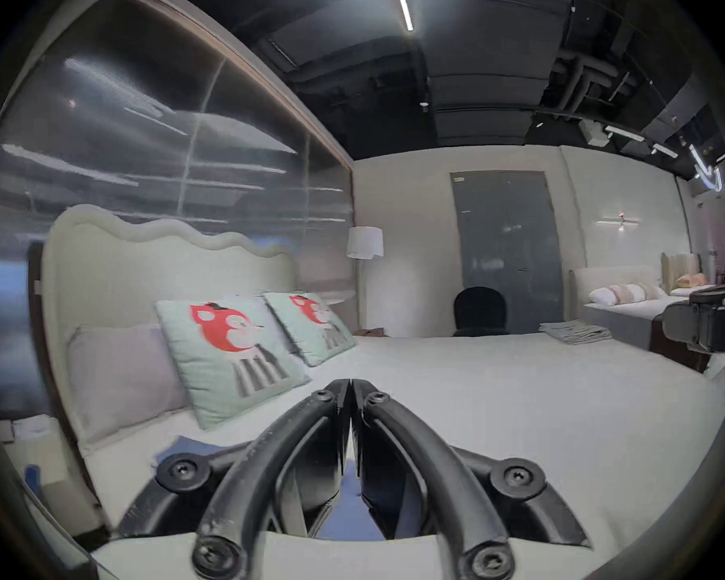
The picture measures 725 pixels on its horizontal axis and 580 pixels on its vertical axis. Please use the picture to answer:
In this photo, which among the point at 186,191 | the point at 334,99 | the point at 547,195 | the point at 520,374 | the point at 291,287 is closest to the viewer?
the point at 520,374

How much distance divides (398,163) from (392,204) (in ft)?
2.115

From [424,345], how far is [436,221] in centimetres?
207.0

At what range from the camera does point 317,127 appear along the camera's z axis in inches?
80.52

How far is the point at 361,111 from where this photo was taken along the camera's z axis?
2.935 m

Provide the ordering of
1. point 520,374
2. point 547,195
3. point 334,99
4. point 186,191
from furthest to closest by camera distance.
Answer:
point 334,99, point 547,195, point 186,191, point 520,374

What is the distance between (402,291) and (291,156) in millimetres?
1984

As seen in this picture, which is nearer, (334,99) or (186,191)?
(186,191)

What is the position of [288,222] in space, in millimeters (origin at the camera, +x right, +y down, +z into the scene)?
(-570, -522, 1660)

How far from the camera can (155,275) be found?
0.653 m

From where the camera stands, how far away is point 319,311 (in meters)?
1.131

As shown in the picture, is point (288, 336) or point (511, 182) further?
point (511, 182)

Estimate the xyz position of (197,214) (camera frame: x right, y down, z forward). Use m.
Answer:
(-0.808, -0.366, 0.890)

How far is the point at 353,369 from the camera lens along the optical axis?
854mm

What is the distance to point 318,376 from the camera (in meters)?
0.777

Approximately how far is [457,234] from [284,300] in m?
2.382

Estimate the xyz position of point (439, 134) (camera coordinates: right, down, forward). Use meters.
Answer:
(1.011, -2.017, 2.424)

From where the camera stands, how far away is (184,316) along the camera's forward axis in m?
0.523

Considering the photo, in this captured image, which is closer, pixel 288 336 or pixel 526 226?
pixel 288 336

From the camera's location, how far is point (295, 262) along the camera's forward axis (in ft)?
5.352

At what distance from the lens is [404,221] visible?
9.367ft

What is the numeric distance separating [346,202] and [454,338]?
2.274 m

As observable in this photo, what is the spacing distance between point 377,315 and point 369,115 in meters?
3.124
